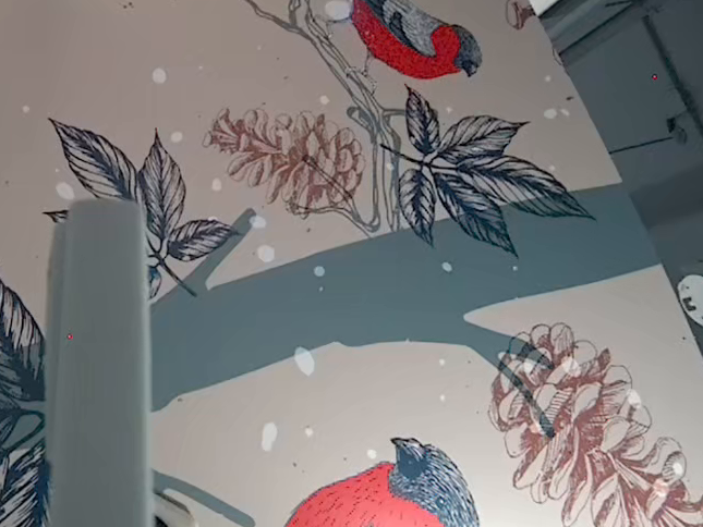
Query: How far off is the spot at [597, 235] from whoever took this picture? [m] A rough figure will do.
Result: 0.91 meters or so.
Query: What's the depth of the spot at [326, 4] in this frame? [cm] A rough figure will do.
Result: About 87 centimeters.
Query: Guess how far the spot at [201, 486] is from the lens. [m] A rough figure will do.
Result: Estimated at 0.71 meters.
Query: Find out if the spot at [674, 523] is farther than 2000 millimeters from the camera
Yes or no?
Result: No.
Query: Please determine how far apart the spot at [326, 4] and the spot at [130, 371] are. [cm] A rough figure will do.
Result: It comes to 84 centimeters.
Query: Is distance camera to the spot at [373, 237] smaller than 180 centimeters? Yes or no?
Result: Yes.
